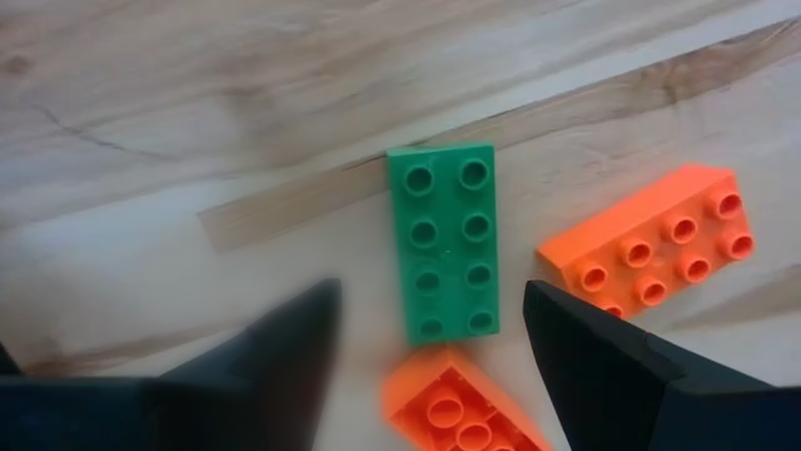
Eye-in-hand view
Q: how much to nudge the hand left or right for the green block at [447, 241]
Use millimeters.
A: Right: 4 millimeters.
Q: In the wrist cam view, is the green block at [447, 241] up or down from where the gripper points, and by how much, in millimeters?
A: Up: 7 millimeters.
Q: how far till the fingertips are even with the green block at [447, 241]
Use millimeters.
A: About 24 millimeters.
